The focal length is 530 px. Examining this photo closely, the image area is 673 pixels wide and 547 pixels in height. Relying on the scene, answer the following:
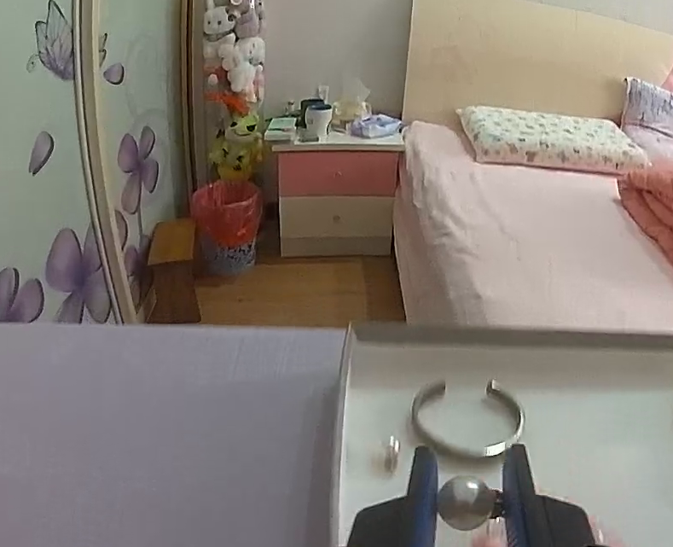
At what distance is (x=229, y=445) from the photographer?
291 mm

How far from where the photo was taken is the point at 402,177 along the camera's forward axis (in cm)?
184.2

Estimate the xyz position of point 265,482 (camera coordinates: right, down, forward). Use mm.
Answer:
(-42, 110, 266)

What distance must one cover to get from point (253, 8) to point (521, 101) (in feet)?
3.709

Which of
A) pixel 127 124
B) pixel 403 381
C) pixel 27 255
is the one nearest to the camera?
pixel 403 381

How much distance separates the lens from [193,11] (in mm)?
1855

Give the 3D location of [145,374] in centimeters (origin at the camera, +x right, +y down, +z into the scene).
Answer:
(-13.7, 6.5, 34.6)

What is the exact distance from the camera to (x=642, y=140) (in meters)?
1.798

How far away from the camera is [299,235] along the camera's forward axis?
1.999 metres

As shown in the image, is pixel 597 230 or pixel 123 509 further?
pixel 597 230

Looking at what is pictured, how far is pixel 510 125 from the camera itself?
177.6 cm

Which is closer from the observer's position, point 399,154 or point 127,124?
point 127,124

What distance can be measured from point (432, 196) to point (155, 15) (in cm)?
116.4

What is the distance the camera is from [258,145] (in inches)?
78.76

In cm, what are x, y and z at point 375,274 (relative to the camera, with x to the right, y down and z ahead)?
(14.3, 0.3, 191.2)

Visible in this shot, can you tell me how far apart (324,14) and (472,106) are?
2.329 feet

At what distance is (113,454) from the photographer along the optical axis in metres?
0.284

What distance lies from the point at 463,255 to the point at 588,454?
0.902 meters

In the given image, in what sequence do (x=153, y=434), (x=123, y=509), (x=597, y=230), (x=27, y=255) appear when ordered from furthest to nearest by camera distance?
(x=597, y=230) > (x=27, y=255) > (x=153, y=434) > (x=123, y=509)

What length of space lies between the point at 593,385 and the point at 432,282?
3.047ft

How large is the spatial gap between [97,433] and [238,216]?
5.159 feet

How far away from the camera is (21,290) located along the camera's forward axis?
1.006 meters

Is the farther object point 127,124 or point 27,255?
point 127,124
